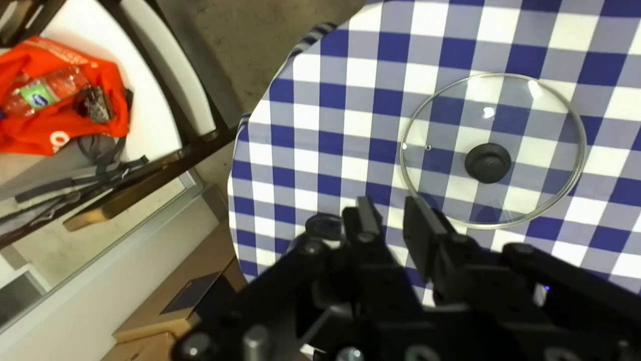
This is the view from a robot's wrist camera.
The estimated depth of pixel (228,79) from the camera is 1593 millimeters.
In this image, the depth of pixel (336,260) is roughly 122 millimeters.
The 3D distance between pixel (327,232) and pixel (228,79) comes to 1217 millimeters.
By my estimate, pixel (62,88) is 927 millimeters from the camera.
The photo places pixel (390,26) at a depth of 523 millimeters.
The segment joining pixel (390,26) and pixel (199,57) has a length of 1273 millimeters.
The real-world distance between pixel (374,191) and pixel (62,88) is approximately 836 millimeters.
